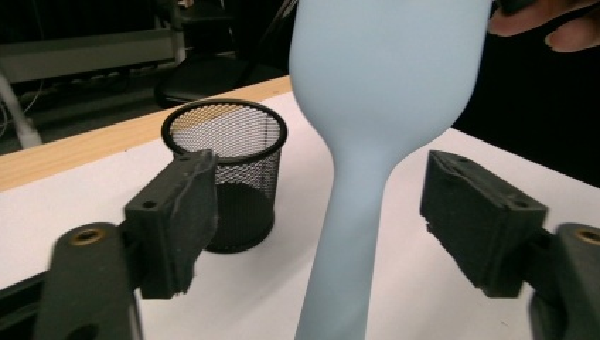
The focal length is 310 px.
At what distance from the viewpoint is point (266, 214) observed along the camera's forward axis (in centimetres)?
25.8

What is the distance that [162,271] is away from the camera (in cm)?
7.3

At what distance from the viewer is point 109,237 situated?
0.225 ft

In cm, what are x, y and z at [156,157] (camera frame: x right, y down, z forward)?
(-16.1, -1.4, 34.3)

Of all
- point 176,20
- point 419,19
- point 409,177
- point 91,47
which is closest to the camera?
point 419,19

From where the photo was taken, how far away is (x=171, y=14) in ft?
5.22

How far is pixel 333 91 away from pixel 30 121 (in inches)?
71.87

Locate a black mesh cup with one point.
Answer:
(225,176)

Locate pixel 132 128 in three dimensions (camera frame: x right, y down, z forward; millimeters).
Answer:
(-232, -58, 422)

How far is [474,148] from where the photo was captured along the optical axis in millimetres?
437

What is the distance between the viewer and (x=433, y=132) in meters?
0.10

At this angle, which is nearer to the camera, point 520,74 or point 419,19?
point 419,19

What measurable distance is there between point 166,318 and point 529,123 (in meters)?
0.67

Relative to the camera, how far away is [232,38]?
2.05 m

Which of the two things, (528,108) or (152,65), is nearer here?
(528,108)

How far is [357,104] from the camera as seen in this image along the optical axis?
11.0cm

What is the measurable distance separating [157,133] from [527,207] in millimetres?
429

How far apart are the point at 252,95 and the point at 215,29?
1.68 metres
